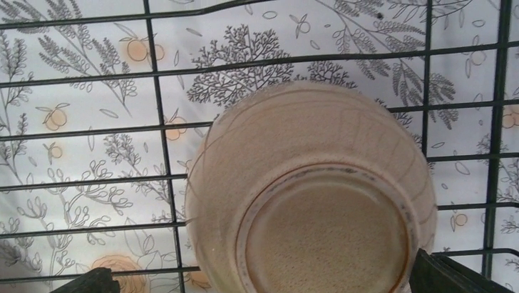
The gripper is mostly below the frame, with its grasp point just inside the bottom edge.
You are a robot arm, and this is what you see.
> Could you tell me how far to the left or right the cream-white bowl at (312, 209) is from the fingers, in cm? Answer in a sentence.
Seen from the wrist camera, the cream-white bowl at (312, 209) is offset from the fingertips by 1.5cm right.
> Relative to the gripper, how far over to the left or right is the dish rack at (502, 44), in cm? Answer in a sentence.
In the left-right direction, the dish rack is displaced from the claw by 13.0cm right.
> Identify whether the end effector should move up or down in the wrist image to point at the dish rack. Answer in a sentence.
In the camera picture, the vertical way to aim at the dish rack is up.
> How far ahead of your fingertips is the cream-white bowl at (312, 209), counting only the way the gripper faces, in cm? Answer in a sentence.
Looking down the gripper's axis, the fingertips are behind the cream-white bowl at (312, 209) by 1.1cm.
> If the gripper moves 25cm in the direction it points, is it still short of the dish rack, or not?
no
